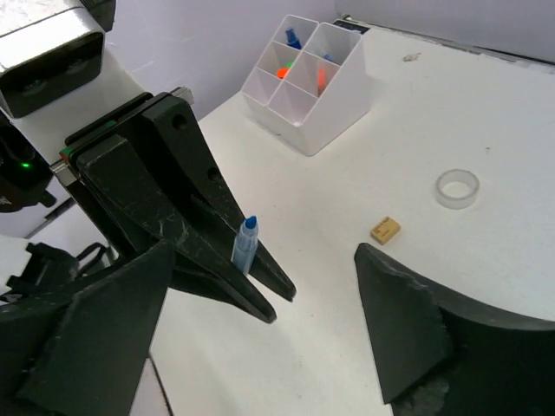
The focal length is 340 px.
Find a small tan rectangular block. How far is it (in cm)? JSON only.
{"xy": [384, 231], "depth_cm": 42.8}
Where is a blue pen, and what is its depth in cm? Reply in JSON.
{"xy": [245, 244], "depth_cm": 15.5}
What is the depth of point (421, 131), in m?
0.519
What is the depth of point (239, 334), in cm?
43.1
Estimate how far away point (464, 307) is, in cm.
8.0
